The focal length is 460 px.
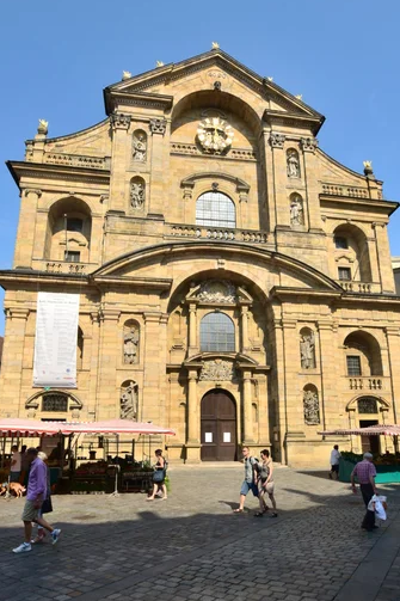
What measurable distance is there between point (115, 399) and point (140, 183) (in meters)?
12.7

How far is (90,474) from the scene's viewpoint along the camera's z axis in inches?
617

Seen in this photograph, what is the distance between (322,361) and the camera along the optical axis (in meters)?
25.5

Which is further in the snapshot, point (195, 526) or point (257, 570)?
point (195, 526)

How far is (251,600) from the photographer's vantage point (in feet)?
18.6

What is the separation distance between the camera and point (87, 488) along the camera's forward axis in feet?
51.3

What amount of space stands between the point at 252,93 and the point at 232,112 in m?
1.81

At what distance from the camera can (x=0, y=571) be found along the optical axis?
22.4 ft

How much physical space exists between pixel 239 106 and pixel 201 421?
20.9 meters

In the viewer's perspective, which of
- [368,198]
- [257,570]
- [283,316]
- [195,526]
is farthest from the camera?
[368,198]

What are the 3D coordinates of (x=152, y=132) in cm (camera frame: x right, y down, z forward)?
(-291, -1025, 2816)

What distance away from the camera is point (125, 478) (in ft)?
51.7

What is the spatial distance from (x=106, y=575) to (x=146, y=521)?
4.14 m

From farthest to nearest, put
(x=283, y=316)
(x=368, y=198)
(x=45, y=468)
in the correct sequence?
1. (x=368, y=198)
2. (x=283, y=316)
3. (x=45, y=468)

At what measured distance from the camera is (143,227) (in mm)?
25812

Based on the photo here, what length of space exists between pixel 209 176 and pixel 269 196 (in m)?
4.09

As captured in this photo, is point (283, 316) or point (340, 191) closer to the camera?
point (283, 316)

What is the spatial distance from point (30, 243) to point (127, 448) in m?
12.2

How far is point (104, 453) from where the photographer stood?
69.9ft

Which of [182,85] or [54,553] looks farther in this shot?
[182,85]

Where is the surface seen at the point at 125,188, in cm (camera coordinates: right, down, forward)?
(-426, -647, 2664)

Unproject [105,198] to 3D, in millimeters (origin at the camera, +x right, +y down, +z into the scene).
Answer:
(-5557, -5984, 27249)

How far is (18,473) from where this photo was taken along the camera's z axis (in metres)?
15.1
